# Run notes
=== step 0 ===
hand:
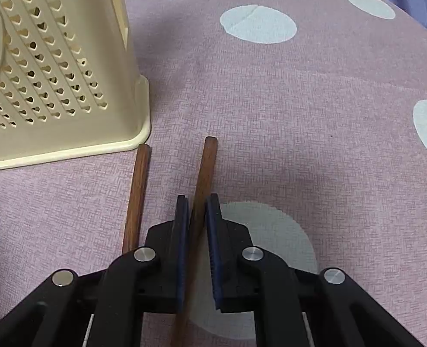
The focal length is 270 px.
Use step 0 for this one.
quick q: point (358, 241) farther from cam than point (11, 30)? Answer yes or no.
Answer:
yes
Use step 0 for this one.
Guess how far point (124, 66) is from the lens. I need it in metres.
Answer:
approx. 0.110 m
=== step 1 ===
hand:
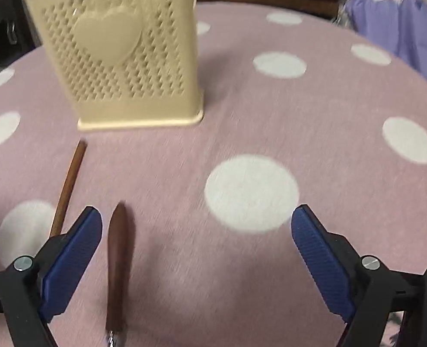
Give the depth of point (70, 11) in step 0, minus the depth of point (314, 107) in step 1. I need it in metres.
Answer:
-0.196 m
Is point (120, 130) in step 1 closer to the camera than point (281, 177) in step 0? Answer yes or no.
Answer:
no
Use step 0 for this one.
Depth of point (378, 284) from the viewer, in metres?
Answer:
approx. 0.113 m
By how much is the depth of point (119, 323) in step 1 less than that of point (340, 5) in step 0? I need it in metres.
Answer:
0.098 m
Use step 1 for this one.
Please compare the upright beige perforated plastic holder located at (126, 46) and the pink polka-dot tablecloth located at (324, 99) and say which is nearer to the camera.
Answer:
the upright beige perforated plastic holder
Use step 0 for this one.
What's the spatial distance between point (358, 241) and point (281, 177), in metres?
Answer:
approx. 0.057 m
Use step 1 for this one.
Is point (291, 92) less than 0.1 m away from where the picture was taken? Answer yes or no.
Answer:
no
